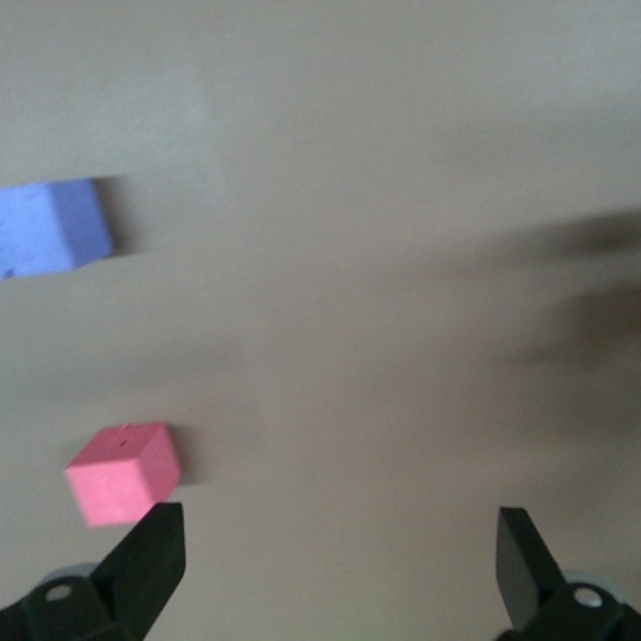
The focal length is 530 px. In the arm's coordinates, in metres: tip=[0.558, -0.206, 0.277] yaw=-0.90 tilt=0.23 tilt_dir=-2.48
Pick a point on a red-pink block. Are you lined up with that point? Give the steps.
Red-pink block: at (125, 472)
Going straight down, the gripper lands at: (361, 302)
Error right in the image ≈ -0.192 m
Error up in the image ≈ -0.122 m
Image right, in the arm's axes = (cos(yaw), sin(yaw)) = (cos(-0.90), sin(-0.90)) = (0.622, -0.783)
Image up, in the arm's axes = (-sin(yaw), cos(yaw)) = (0.783, 0.622)
Move = error right × image right + error up × image up = -0.192 × (0.622, -0.783) + (-0.122) × (0.783, 0.622) = (-0.215, 0.074) m
Goal = tip + move = (0.558, -0.206) + (-0.215, 0.074) = (0.343, -0.132) m
Distance to move = √((-0.215)² + 0.074²) = 0.227 m
Lined up (within 0.02 m)? 0.227 ≥ 0.02, so no
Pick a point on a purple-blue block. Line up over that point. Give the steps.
Purple-blue block: at (30, 229)
Going straight down, the gripper lands at: (361, 302)
Error right in the image ≈ -0.220 m
Error up in the image ≈ 0.072 m
Image right, in the arm's axes = (cos(yaw), sin(yaw)) = (cos(-0.90), sin(-0.90)) = (0.622, -0.783)
Image up, in the arm's axes = (-sin(yaw), cos(yaw)) = (0.783, 0.622)
Move = error right × image right + error up × image up = -0.220 × (0.622, -0.783) + 0.072 × (0.783, 0.622) = (-0.080, 0.217) m
Goal = tip + move = (0.558, -0.206) + (-0.080, 0.217) = (0.478, 0.011) m
Distance to move = √((-0.080)² + 0.217²) = 0.231 m
Lined up before the move (within 0.02 m)? 0.231 ≥ 0.02, so no
